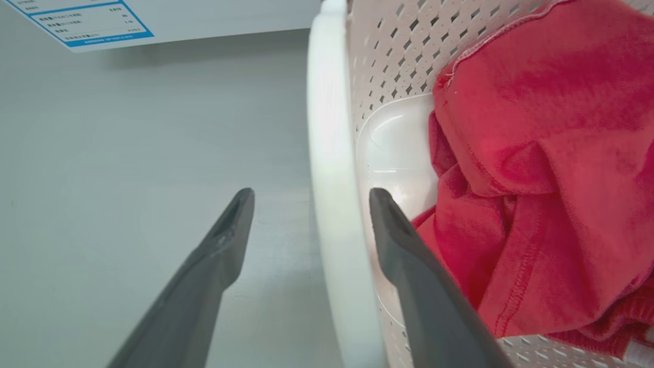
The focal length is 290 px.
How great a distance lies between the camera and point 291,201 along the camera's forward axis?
0.230 meters

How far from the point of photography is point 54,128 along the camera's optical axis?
23.4 centimetres

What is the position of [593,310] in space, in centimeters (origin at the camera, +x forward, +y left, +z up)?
(13.7, -12.6, -6.0)

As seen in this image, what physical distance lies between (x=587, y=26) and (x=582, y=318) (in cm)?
14.4

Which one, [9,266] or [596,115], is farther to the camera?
[9,266]

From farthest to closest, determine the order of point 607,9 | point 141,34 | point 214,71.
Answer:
point 214,71 > point 141,34 > point 607,9

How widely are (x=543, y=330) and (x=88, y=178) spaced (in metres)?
0.330

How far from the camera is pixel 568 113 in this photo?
0.151m

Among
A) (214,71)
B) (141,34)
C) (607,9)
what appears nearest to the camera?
(607,9)

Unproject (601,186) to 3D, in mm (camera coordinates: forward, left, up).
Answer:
(136, -126, -1)

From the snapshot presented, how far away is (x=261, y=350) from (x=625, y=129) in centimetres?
24.7

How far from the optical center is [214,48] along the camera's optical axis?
253 millimetres

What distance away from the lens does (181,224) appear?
22.2cm

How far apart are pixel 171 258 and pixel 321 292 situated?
0.118 meters

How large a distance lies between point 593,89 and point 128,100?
1.049 ft

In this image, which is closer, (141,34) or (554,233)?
(554,233)

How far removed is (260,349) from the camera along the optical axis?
207 millimetres

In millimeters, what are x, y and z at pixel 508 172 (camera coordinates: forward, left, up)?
(158, -96, 6)

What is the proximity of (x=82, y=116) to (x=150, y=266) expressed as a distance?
145mm

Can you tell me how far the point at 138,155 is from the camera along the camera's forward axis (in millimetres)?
232

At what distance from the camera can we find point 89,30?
0.191 metres

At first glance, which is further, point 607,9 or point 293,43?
point 293,43

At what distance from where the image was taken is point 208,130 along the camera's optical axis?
0.239 metres
